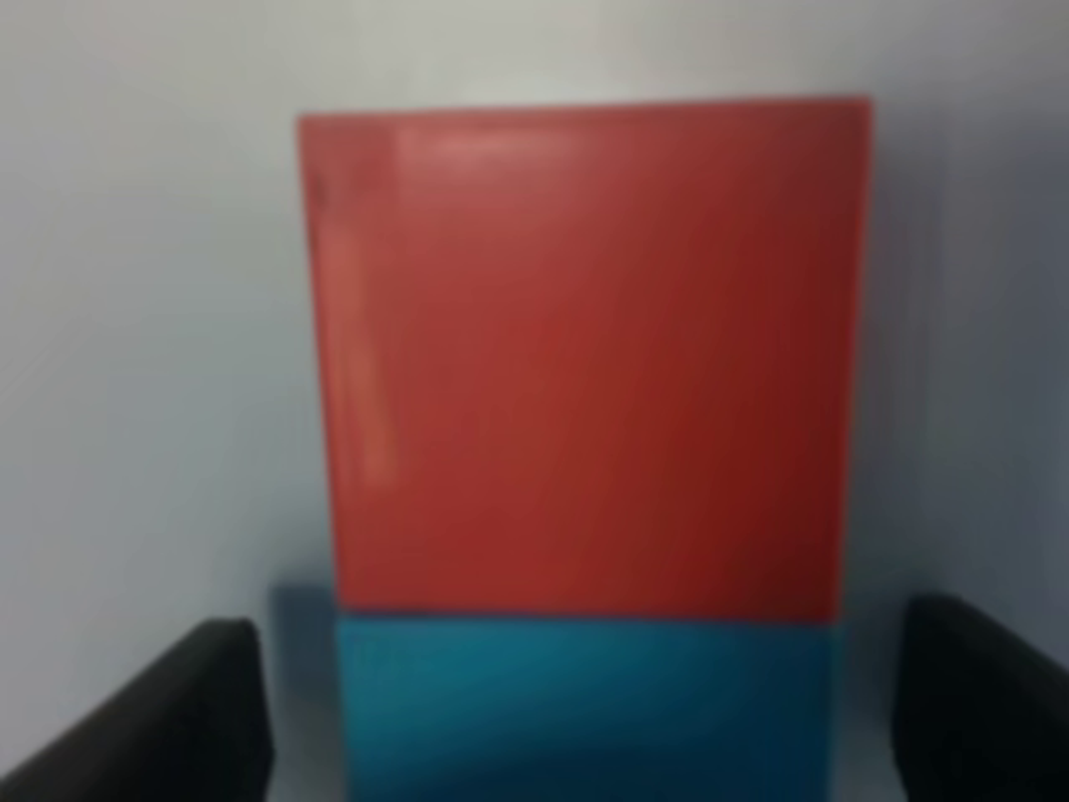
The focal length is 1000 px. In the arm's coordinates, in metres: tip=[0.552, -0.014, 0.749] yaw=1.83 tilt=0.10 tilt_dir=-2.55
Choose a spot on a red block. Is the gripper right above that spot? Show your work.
Red block: pixel (585, 350)
Where the gripper would land: (570, 665)
Gap right in the image ~ 0.001 m
Gap up in the image ~ 0.044 m
Image right, in the arm's axes = (cos(yaw), sin(yaw)) = (cos(1.83), sin(1.83)) = (-0.256, 0.967)
Image up, in the arm's axes = (-sin(yaw), cos(yaw)) = (-0.967, -0.256)
Move = gap right * image right + gap up * image up = 0.001 * (-0.256, 0.967) + 0.044 * (-0.967, -0.256) = (-0.043, -0.010) m
New position = tip + move = (0.552, -0.014) + (-0.043, -0.010) = (0.509, -0.024) m
Length of the move = sqrt((-0.043)**2 + (-0.010)**2) = 0.044 m
Lined up (within 0.02 m)? 0.044 >= 0.02, so no
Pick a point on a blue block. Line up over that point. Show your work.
Blue block: pixel (585, 712)
Where the gripper would land: (570, 665)
Gap right in the image ~ 0.001 m
Gap up in the image ~ 0.009 m, after correcting for the viewing angle (in raw pixels, the point is below the landing spot)
Image right, in the arm's axes = (cos(yaw), sin(yaw)) = (cos(1.83), sin(1.83)) = (-0.256, 0.967)
Image up, in the arm's axes = (-sin(yaw), cos(yaw)) = (-0.967, -0.256)
Move = gap right * image right + gap up * image up = 0.001 * (-0.256, 0.967) + 0.009 * (-0.967, -0.256) = (-0.009, -0.001) m
New position = tip + move = (0.552, -0.014) + (-0.009, -0.001) = (0.543, -0.015) m
Length of the move = sqrt((-0.009)**2 + (-0.001)**2) = 0.009 m
Lined up before moving (within 0.02 m)? 0.009 < 0.02, so yes
